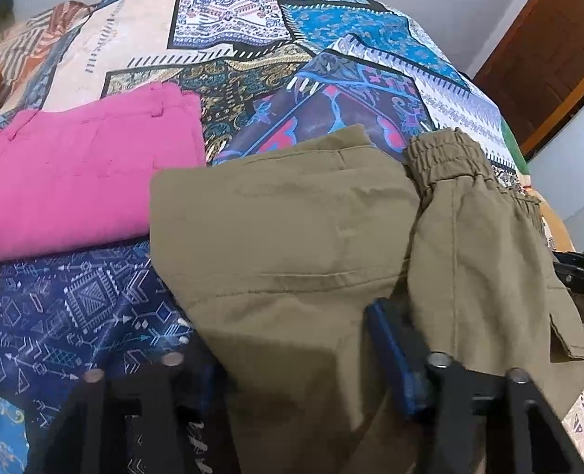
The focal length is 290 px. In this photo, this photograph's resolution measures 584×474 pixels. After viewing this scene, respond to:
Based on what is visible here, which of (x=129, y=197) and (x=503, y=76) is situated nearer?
(x=129, y=197)

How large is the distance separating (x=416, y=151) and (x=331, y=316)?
0.391 feet

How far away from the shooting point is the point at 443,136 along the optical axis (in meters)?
0.163

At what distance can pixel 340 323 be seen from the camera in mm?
107

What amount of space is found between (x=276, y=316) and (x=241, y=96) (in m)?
0.210

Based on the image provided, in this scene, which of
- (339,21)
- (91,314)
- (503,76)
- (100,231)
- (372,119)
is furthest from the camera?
(503,76)

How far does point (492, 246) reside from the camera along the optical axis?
11.0 centimetres

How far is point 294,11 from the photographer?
0.362 m

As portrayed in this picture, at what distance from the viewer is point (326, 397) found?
0.094m

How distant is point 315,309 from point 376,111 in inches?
6.82

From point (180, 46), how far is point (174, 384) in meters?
0.366

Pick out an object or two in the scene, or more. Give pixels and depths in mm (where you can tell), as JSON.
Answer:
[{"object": "brown door", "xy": [574, 28]}, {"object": "patterned bedspread", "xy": [259, 28], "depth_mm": 324}]

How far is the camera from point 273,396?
95 mm

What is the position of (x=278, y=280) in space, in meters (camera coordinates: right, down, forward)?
(-0.005, 0.017, 0.110)

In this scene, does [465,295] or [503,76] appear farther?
[503,76]

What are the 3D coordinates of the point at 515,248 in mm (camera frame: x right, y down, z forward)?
(116, 6, 115)

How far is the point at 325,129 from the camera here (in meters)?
0.194

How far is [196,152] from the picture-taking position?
18.8 centimetres
